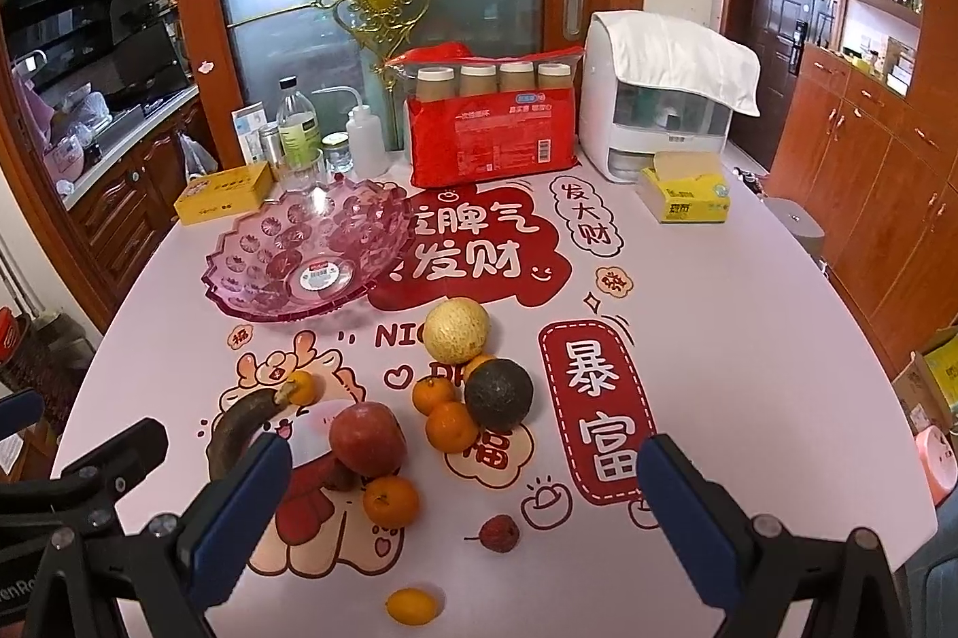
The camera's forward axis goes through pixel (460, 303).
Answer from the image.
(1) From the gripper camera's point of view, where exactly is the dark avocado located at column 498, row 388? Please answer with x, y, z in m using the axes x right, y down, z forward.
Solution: [0.026, 0.056, 0.317]
